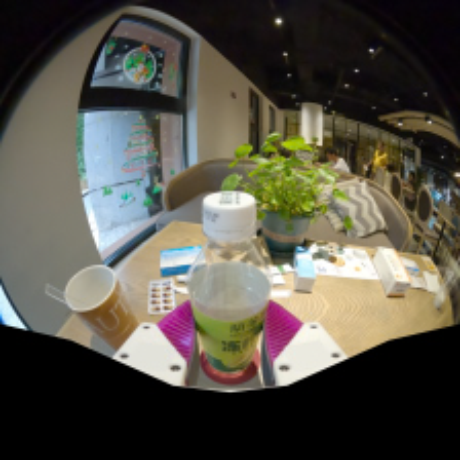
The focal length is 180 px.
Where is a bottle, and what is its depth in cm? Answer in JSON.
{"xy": [228, 284], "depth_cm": 9.2}
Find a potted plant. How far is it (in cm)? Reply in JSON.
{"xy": [286, 189], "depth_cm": 37.3}
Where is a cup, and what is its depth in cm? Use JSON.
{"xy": [95, 292], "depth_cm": 19.8}
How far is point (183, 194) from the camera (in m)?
1.30
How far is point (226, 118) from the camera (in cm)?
214.3
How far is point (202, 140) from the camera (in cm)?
169.1
